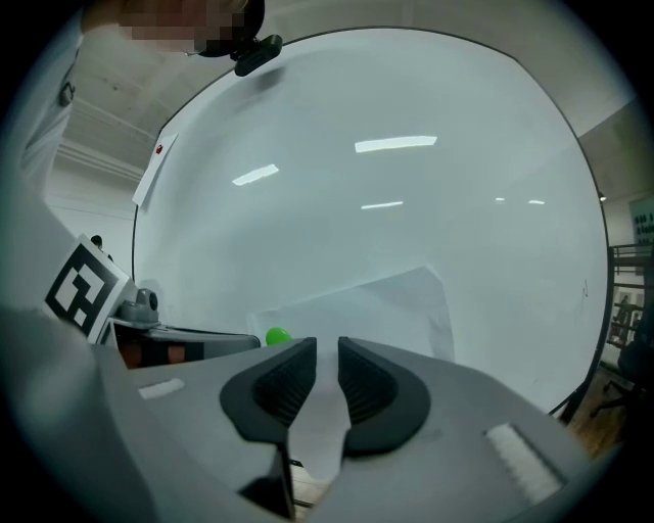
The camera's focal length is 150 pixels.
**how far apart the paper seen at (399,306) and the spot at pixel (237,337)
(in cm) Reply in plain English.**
The paper seen at (399,306) and the spot at pixel (237,337) sit about 15.4 cm from each other.

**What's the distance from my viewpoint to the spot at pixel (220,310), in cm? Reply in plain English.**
The distance between the lens and the spot at pixel (220,310) is 16.9 cm.

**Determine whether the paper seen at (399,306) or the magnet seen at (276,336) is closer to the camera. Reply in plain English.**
Of the paper seen at (399,306) and the magnet seen at (276,336), the shallower in depth is the paper.

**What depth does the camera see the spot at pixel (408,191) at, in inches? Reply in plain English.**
Looking through the camera, the spot at pixel (408,191) is about 4.9 in away.

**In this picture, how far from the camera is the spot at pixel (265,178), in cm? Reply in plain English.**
From where the picture was taken, the spot at pixel (265,178) is about 15.9 cm away.

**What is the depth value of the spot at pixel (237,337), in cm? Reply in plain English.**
The spot at pixel (237,337) sits 12.8 cm from the camera.

